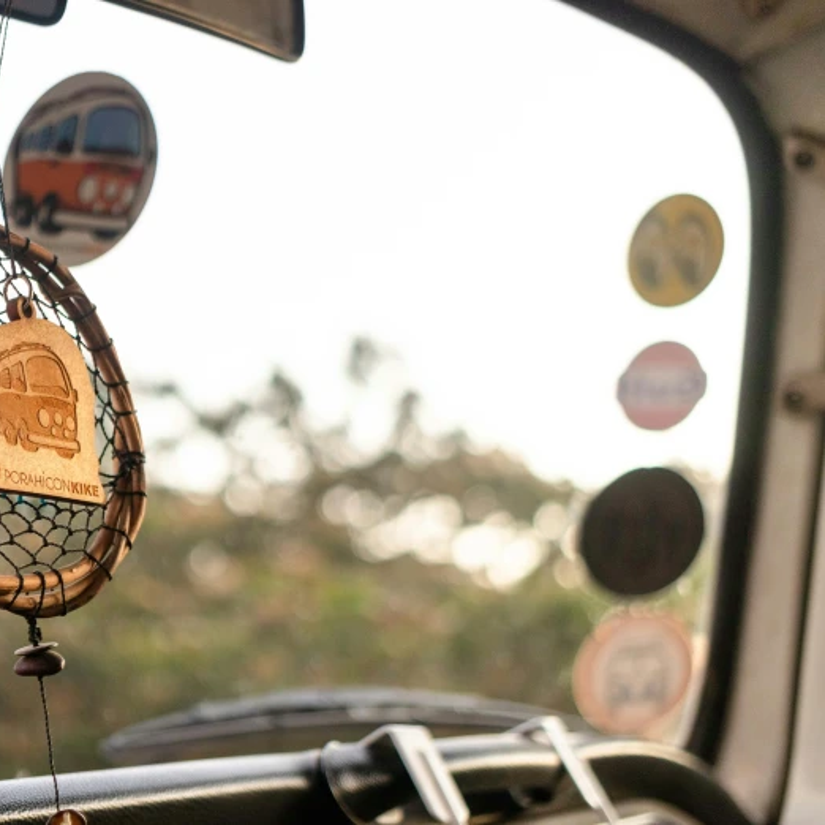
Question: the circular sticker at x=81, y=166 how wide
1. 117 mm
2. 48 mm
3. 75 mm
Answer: 3. 75 mm

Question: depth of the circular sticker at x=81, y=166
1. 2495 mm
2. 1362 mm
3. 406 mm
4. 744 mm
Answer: 4. 744 mm

